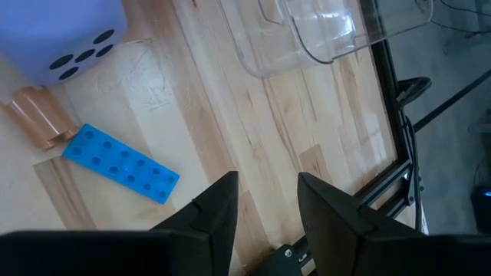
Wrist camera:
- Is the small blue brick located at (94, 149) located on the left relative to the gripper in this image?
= Yes.
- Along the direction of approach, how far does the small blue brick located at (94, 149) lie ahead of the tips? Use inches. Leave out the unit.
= 3.9
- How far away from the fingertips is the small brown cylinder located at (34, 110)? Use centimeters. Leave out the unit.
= 18.4
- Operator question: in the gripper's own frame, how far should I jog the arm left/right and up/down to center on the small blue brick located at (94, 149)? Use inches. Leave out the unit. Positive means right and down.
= -5.5, 1.1
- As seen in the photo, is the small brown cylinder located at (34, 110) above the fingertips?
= Yes.
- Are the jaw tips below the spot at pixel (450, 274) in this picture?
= No.
